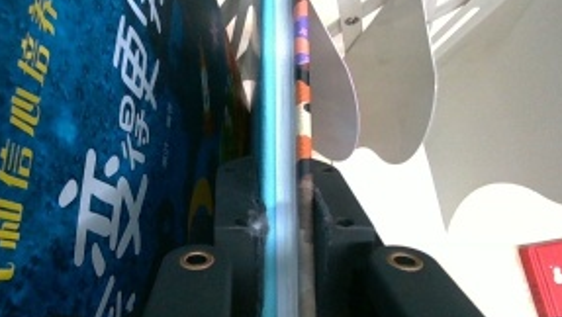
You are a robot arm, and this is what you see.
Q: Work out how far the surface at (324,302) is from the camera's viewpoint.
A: 8.1 cm
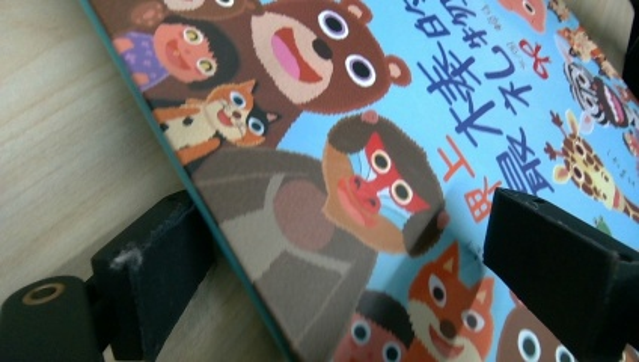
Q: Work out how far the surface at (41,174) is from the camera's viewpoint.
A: 8.9 cm
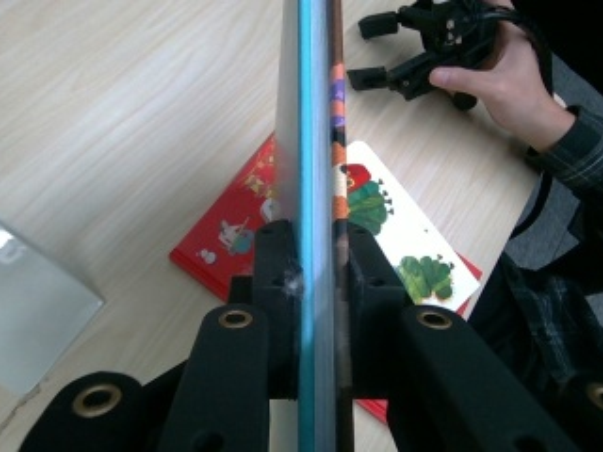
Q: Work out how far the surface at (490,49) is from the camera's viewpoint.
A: 39.3 cm
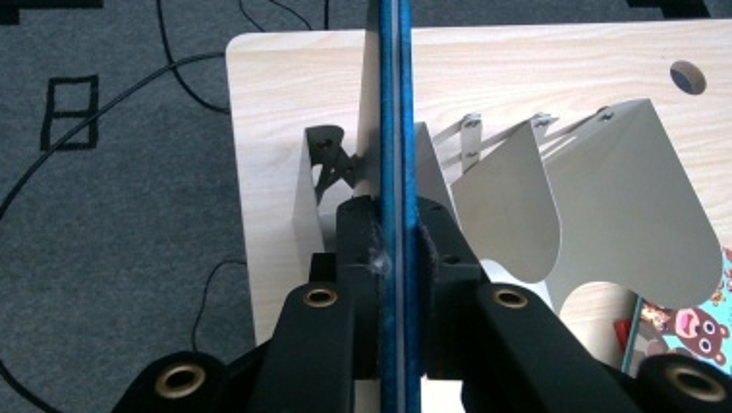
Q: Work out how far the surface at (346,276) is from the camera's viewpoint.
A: 7.8 cm
